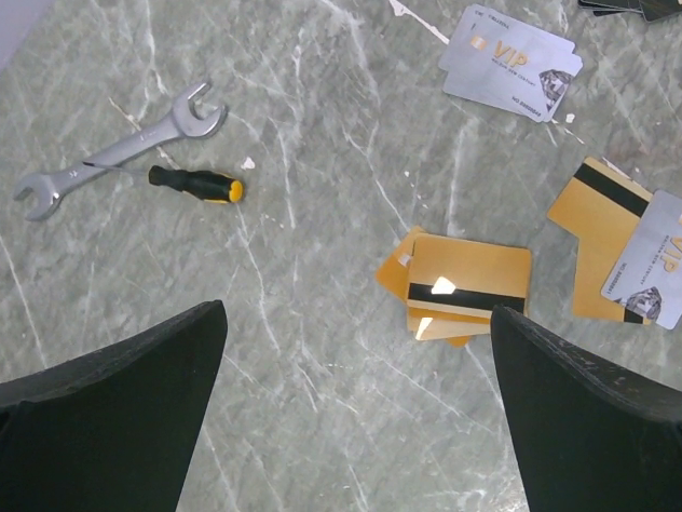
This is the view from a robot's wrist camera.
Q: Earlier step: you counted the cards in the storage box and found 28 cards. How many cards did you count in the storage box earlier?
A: 28 cards
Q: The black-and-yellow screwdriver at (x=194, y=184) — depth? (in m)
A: 0.391
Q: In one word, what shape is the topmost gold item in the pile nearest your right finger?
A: Rectangular
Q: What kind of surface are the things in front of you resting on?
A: They are resting on a grey, marble-patterned surface with pale veins.
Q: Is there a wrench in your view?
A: Yes, there is.
